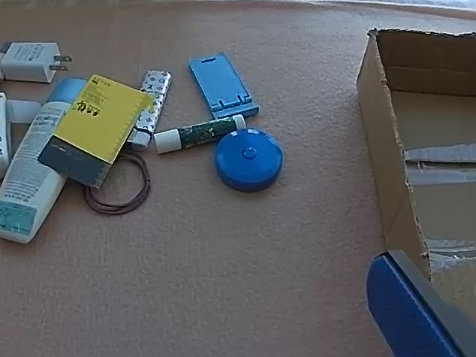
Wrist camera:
Considering only width, is the round blue tape measure at pixel (249, 158) too wide to pass between fingers opened to 9 cm? Return JSON.
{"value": false}
The yellow card at pixel (103, 113) is the destination. Which way should the round blue tape measure at pixel (249, 158) be pushed: left or right? Return JSON.
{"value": "left"}
In terms of width, is the yellow card at pixel (103, 113) smaller than 3 cm? Return JSON.
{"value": false}
